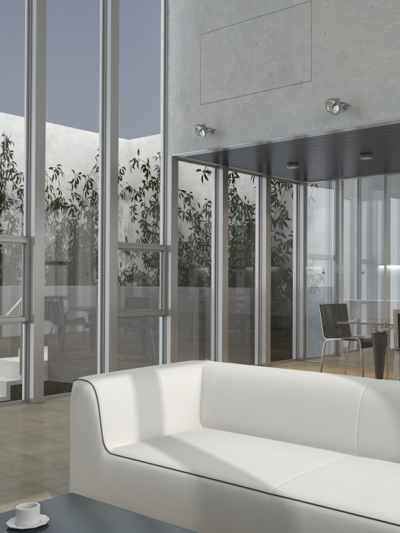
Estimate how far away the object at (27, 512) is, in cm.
222.7
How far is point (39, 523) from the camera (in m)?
2.21
